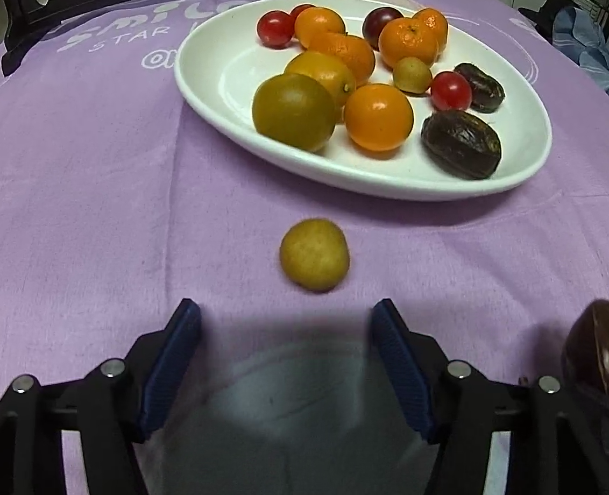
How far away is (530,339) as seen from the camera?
0.401ft

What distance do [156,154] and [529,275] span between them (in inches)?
8.12

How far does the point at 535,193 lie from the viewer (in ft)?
0.554

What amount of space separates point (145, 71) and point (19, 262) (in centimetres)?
17.0

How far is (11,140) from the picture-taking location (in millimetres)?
165

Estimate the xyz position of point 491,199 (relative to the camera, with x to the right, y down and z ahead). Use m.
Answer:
(0.106, -0.025, 0.164)

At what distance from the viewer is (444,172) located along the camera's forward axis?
0.532 feet

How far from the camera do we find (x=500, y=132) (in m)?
0.190

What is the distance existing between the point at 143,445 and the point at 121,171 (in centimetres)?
13.5

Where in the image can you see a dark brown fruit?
(599, 351)

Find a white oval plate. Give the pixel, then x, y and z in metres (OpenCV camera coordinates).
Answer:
(220, 91), at (-0.051, -0.095, 0.183)

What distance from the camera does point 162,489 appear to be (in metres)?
0.086

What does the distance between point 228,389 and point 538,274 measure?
0.508ft

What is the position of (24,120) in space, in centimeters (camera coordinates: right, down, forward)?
(-22.2, -9.5, 17.7)

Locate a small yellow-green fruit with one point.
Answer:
(314, 254)

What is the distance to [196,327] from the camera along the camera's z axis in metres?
0.112

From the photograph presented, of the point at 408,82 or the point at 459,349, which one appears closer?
the point at 459,349

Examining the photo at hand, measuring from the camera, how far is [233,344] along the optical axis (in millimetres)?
117

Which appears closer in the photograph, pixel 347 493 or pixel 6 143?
pixel 347 493

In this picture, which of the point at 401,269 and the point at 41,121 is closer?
the point at 401,269
